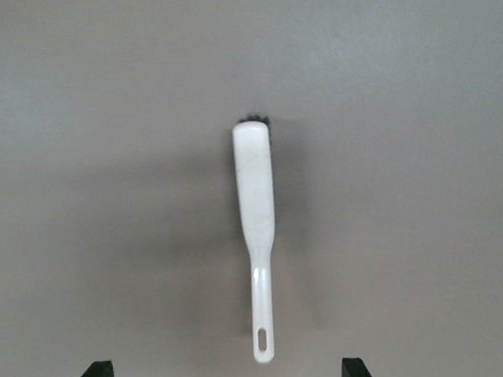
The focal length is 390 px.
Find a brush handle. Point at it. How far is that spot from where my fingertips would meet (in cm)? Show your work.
Where the fingertips would meet: pixel (228, 365), depth ≈ 16.4 cm
Brush handle: pixel (261, 268), depth ≈ 47.2 cm
Forward = object depth - fingertip depth = 47.2 - 16.4 = 30.8 cm
Right of the fingertips ≈ 2.0 cm
Down from the fingertips ≈ -0.6 cm
Straight-line distance = sqrt(forward^2 + right^2 + down^2) = sqrt(30.8^2 + 2.0^2 + (-0.6)^2) = 30.9 cm
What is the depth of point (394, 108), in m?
0.431
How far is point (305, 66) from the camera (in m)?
0.425
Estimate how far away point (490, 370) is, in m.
0.526
